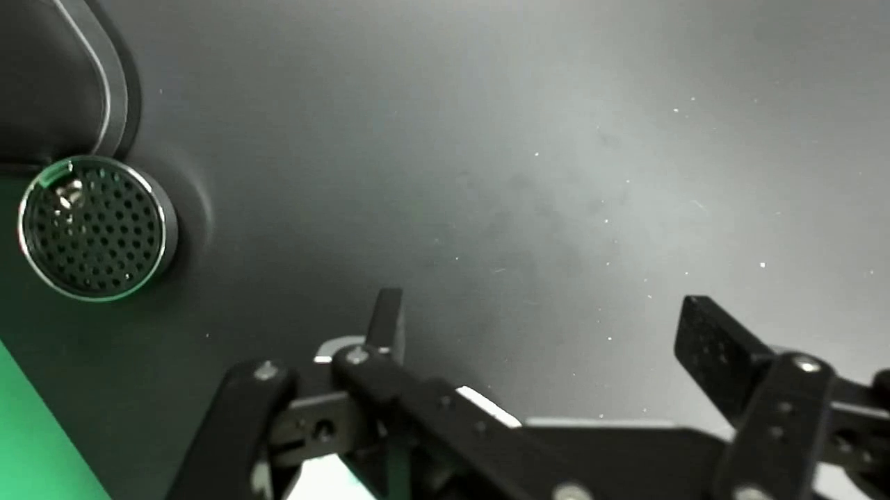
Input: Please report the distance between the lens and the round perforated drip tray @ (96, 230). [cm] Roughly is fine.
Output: 32
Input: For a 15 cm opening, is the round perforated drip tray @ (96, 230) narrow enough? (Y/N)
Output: Y.
